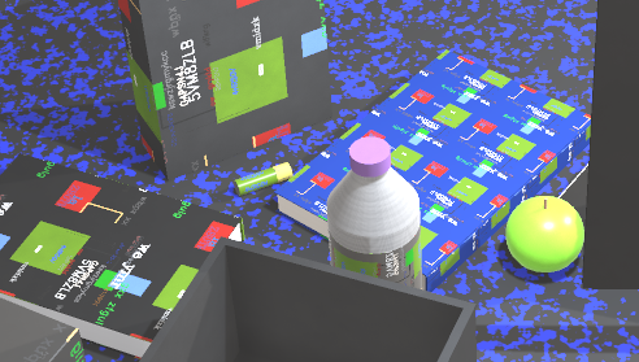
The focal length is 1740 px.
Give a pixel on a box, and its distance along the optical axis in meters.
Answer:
[225, 26], 1.444 meters

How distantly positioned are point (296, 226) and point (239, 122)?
114 millimetres

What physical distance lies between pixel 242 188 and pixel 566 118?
0.288 metres

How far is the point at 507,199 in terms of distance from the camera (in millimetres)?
1442

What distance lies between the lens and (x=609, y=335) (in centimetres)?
135.7

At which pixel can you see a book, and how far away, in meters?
[452, 156], 1.485 meters

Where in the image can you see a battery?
(263, 178)

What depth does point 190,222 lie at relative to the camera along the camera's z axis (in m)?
1.440

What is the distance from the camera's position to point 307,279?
1.273m

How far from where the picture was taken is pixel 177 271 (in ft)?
4.590

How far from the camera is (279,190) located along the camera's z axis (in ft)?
4.815

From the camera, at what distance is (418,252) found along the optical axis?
1.320 meters

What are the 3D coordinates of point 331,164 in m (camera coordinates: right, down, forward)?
(0.011, -0.014, 1.488)

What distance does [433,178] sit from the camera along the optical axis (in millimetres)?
1467

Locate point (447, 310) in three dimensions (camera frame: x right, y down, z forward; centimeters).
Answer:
(9.0, 9.2, 123.3)
